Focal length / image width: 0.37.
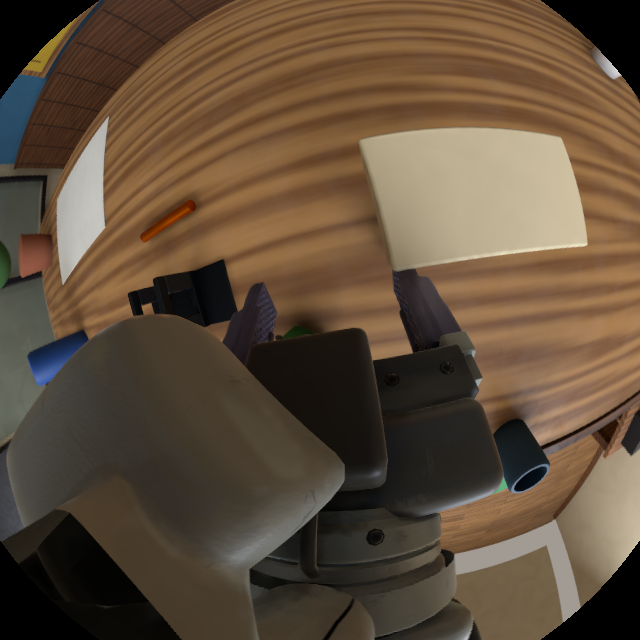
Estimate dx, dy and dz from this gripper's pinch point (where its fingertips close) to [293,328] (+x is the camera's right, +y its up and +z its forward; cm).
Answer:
(-3.7, -3.3, 10.5)

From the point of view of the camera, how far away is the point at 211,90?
0.675 ft

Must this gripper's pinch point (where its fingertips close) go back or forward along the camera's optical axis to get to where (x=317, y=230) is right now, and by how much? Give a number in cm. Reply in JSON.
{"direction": "forward", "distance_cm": 8.4}

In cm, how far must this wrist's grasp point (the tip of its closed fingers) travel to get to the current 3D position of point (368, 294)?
10.1

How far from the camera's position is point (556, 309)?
19.0 centimetres

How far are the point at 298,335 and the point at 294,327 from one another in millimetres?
19

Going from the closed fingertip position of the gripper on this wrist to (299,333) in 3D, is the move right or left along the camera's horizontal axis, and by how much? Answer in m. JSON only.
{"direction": "left", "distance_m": 0.029}

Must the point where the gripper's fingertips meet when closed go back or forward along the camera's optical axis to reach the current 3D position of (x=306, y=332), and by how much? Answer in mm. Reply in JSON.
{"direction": "forward", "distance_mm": 105}

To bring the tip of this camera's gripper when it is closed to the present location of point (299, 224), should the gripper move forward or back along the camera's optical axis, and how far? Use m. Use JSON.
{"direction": "forward", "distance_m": 0.086}

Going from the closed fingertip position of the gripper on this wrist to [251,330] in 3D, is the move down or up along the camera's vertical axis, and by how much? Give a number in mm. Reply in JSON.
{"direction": "down", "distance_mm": 29}

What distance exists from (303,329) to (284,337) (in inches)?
1.48

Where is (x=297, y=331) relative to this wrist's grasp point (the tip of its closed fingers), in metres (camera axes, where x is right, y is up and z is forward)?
(-0.032, -0.036, 0.100)

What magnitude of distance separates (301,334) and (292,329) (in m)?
0.013

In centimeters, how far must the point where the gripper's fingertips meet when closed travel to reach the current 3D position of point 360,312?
10.6

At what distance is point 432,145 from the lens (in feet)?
0.228

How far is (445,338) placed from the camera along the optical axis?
0.082m

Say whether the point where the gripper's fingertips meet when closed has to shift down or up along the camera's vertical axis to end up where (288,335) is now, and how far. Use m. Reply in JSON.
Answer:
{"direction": "down", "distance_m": 0.040}

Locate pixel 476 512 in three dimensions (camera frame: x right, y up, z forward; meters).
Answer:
(1.425, -1.752, 1.268)

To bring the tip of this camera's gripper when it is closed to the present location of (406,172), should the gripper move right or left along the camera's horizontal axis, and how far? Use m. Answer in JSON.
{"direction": "right", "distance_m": 0.028}

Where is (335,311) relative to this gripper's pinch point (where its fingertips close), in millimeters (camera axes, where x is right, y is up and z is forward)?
(10, -14, 105)
